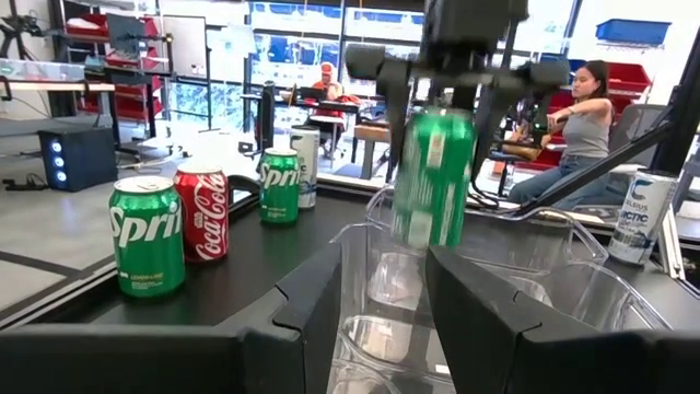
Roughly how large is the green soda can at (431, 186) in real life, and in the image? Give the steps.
True size ≈ 12.3 cm
Edge pixels: (422, 247), (443, 110)
Size in pixels = sqrt((443 - 422)^2 + (247 - 110)^2) = 139 px
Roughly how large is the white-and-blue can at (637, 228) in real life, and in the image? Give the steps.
True size ≈ 16.5 cm
Edge pixels: (625, 262), (658, 172)
Size in pixels = sqrt((658 - 625)^2 + (262 - 172)^2) = 96 px
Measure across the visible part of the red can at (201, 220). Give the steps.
True size ≈ 13.3 cm
Edge pixels: (201, 164), (201, 262)
Size in pixels = 262 - 164 = 98 px
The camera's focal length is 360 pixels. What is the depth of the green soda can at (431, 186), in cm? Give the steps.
Distance from the camera = focal length * true size / size in pixels = 360 * 12.3 / 139 = 31.9 cm
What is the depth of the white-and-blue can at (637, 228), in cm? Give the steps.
Distance from the camera = focal length * true size / size in pixels = 360 * 16.5 / 96 = 61.9 cm
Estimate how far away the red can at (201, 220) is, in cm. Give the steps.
Distance from the camera = focal length * true size / size in pixels = 360 * 13.3 / 98 = 48.9 cm
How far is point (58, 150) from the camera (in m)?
3.30
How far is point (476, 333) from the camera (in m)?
0.07
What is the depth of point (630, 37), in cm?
395.9
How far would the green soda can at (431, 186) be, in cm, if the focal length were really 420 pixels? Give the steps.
Distance from the camera = focal length * true size / size in pixels = 420 * 12.3 / 139 = 37.2 cm
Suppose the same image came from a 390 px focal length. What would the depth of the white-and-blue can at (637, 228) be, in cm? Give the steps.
Distance from the camera = focal length * true size / size in pixels = 390 * 16.5 / 96 = 67.0 cm
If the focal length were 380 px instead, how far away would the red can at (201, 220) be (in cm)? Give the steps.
Distance from the camera = focal length * true size / size in pixels = 380 * 13.3 / 98 = 51.6 cm
